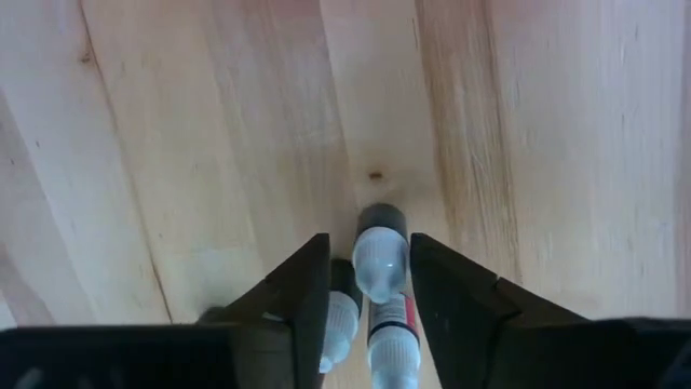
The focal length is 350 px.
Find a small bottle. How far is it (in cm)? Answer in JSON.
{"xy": [392, 338], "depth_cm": 11.6}
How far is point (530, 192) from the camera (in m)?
0.13
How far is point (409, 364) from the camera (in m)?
0.11
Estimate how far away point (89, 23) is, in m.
0.13
